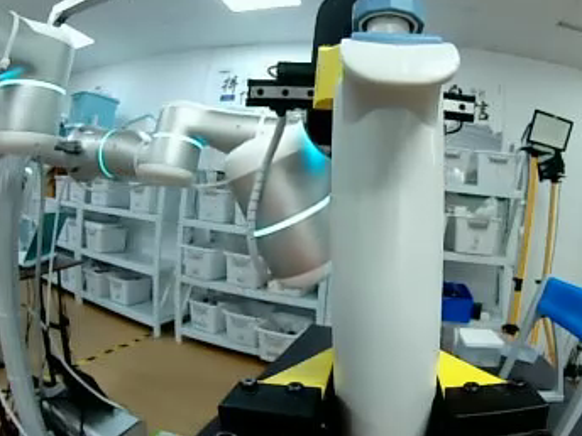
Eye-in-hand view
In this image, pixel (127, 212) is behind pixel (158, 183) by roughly 2.04 metres.
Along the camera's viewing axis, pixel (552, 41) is 1.91 metres out.
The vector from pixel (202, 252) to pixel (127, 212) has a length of 0.85 metres.
